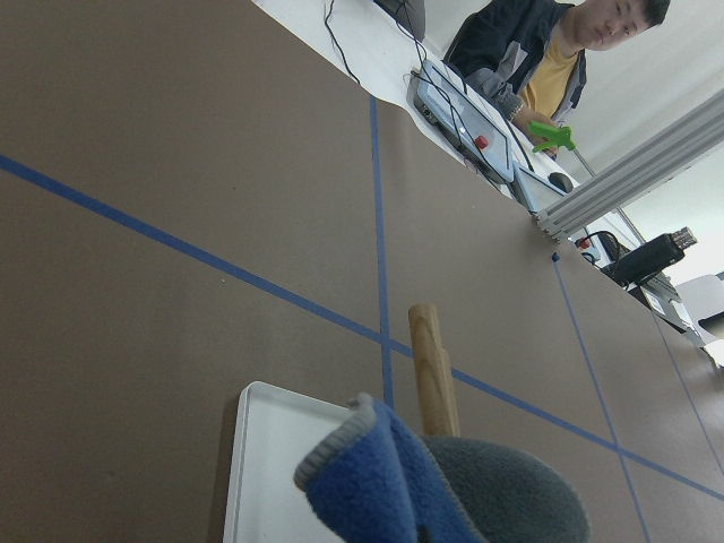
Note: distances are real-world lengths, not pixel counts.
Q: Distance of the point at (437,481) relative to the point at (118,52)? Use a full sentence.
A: The segment joining the point at (118,52) and the point at (437,481) has a length of 18.5 in.
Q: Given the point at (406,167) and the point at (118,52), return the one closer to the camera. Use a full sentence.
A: In this photo, of the point at (406,167) and the point at (118,52), the one closer to the camera is the point at (118,52).
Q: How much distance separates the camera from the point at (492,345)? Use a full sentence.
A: The camera is separated from the point at (492,345) by 27.2 in.
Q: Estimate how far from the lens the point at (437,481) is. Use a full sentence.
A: The distance from the camera to the point at (437,481) comes out to 6.9 in.
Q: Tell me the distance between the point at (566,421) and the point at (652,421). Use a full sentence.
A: The Euclidean distance from the point at (566,421) to the point at (652,421) measures 13.7 in.
